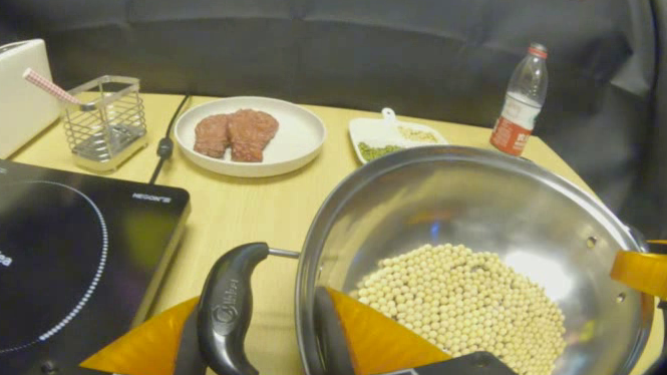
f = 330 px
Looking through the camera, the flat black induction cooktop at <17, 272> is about 0.139 metres away.
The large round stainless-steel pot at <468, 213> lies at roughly 0.272 metres from the camera.
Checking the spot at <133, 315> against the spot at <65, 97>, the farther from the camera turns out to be the spot at <65, 97>.
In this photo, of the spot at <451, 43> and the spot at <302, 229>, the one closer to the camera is the spot at <302, 229>.
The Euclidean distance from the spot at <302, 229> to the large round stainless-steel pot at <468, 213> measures 0.167 metres.
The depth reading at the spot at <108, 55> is 0.468 metres.
